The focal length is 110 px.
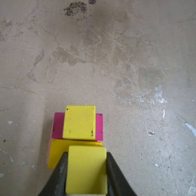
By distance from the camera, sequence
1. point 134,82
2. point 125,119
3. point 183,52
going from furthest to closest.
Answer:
point 183,52 > point 134,82 > point 125,119

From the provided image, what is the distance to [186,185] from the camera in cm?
15.1

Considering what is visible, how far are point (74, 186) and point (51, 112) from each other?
12.2 centimetres

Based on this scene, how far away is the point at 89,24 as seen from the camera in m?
0.243

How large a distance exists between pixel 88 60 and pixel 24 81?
0.420 ft

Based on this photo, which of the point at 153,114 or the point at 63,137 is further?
the point at 153,114

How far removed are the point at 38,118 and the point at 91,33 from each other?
7.51 inches

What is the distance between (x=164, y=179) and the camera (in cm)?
15.2

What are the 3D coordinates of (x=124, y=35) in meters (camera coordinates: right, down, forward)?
(0.054, -0.120, 0.232)

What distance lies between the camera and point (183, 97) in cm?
19.0

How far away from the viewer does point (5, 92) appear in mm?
189

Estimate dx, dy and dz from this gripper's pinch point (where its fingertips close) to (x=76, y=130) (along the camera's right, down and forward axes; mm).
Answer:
(-9, -22, 4)

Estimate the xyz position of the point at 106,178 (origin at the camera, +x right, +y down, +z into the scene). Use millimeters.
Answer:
(6, 56, 83)

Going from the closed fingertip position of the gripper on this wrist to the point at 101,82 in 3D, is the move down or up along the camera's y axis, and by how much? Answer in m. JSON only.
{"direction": "up", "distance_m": 0.076}

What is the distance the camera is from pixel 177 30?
0.236 meters

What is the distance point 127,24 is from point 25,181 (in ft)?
1.049

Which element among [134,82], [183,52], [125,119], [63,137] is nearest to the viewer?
[63,137]

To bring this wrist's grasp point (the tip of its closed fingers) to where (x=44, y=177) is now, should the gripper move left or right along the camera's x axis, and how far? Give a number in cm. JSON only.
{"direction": "left", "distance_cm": 6.5}

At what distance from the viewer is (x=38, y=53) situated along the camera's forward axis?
218 mm

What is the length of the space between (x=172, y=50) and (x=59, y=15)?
257mm

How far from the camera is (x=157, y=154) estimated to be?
16.2 cm

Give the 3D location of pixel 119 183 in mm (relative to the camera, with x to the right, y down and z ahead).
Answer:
(12, 45, 64)

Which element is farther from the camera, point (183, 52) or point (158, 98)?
point (183, 52)

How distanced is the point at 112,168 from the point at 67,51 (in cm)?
20.9

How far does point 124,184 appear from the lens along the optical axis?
64mm

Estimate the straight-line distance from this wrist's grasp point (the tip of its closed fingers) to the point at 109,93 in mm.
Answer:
115

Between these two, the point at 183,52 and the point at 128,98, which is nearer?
the point at 128,98
